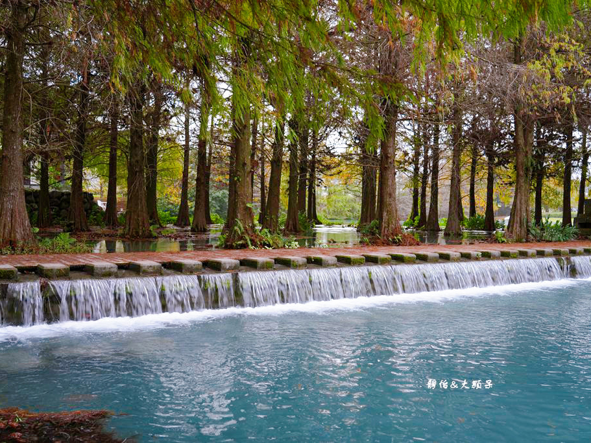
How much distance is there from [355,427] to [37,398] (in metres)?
3.09

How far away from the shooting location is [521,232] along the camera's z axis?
793 inches

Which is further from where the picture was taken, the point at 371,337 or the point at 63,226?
the point at 63,226

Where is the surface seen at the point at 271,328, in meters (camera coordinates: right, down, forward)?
(-0.38, 1.69, 8.32)

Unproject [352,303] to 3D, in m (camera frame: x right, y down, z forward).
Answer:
(1.12, 1.61, 10.42)

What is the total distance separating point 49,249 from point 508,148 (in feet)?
73.3

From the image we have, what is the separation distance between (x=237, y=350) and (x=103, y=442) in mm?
3004

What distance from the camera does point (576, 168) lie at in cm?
2826

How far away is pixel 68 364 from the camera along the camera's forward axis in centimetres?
627

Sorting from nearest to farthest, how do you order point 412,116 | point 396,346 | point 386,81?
point 386,81, point 396,346, point 412,116

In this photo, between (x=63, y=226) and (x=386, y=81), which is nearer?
(x=386, y=81)

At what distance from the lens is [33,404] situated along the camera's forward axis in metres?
4.98

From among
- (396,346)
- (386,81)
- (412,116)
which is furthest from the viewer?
(412,116)

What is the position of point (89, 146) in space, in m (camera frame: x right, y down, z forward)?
(-9.17, -3.32, 23.36)

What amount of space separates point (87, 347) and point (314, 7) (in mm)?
5252

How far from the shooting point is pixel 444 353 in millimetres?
7135

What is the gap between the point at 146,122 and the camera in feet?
69.1

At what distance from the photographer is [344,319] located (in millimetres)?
8982

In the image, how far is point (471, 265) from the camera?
13086 millimetres

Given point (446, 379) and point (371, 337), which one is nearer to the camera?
point (446, 379)

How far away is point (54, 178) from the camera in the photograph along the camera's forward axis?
33441mm

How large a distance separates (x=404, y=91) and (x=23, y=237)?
431 inches

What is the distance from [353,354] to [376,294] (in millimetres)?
4379
